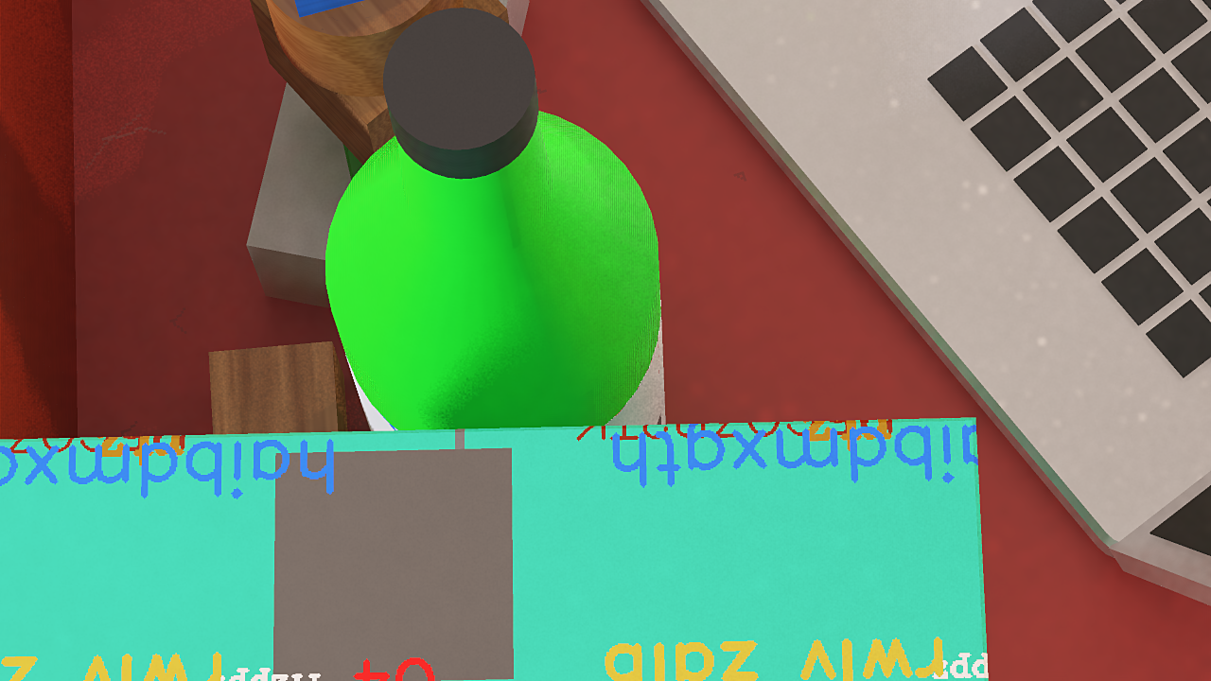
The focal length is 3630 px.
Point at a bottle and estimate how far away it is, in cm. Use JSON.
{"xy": [492, 252], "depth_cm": 77.0}
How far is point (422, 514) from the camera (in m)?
0.683
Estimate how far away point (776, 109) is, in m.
1.020
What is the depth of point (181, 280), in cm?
102.2
